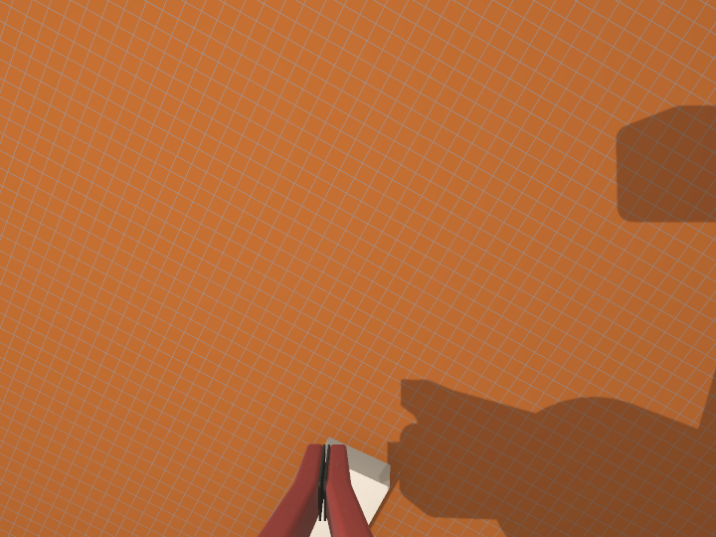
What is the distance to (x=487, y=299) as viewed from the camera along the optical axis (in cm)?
26.2

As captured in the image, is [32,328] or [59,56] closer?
[59,56]

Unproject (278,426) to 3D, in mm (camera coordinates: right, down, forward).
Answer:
(-43, 85, 286)

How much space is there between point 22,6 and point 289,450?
255mm

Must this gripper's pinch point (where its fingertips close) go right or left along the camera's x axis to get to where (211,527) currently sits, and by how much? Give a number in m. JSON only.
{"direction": "left", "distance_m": 0.074}

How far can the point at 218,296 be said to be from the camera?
272 millimetres

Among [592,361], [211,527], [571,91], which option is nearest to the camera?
[571,91]

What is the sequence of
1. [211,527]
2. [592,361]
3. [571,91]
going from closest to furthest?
1. [571,91]
2. [592,361]
3. [211,527]

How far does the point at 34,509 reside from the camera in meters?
0.31

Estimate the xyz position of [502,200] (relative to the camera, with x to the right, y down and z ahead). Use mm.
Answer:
(69, -32, 251)

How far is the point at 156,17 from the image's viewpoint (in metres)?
0.24

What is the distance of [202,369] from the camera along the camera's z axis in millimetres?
281

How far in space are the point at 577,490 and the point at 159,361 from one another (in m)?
0.23

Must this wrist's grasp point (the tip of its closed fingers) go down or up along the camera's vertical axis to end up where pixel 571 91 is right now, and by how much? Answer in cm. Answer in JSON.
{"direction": "up", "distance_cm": 14.2}

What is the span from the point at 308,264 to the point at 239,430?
10.2 cm

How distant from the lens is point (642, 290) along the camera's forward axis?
25.6cm

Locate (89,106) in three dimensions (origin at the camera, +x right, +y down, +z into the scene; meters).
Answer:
(-0.129, -0.078, 0.254)

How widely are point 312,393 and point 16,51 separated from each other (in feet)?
0.72

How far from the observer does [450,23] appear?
235mm

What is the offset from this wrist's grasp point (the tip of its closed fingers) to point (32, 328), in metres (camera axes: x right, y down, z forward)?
(-0.164, -0.031, 0.111)

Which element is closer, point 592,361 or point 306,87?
point 306,87

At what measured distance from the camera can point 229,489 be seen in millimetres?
297

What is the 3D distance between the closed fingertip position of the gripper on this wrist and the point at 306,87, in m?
0.17

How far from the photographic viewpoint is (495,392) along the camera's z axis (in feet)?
0.90

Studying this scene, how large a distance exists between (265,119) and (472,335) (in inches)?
5.77

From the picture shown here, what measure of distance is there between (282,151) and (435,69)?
80 mm

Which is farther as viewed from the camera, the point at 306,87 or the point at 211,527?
the point at 211,527
